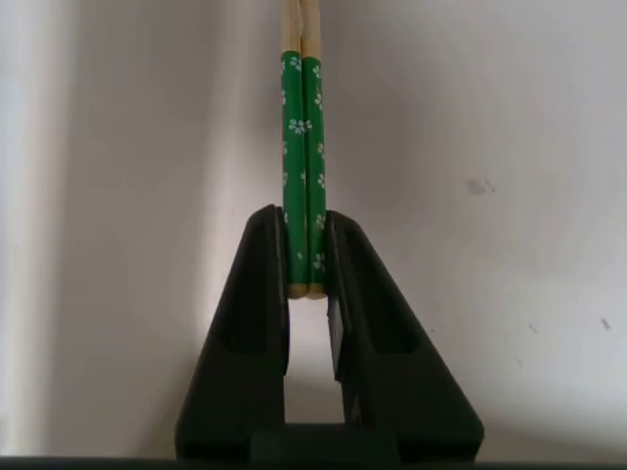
Q1. From the camera's viewpoint, is the point at (399, 199) closer in than the chopsticks at (305, 131)?
(a) No
(b) Yes
A1. (a)

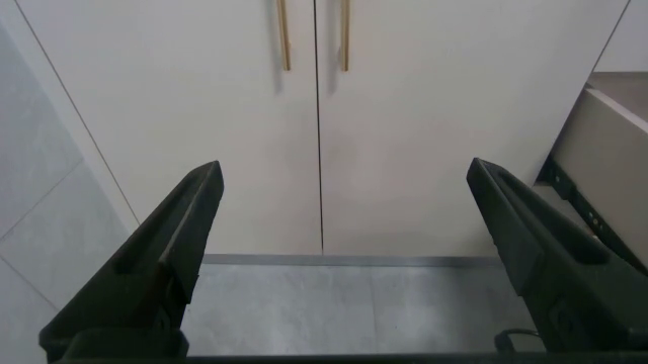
Q2. From the camera's viewpoint, is the point at (342, 320) closer in than the point at (313, 115)?
(a) No
(b) Yes
A2. (a)

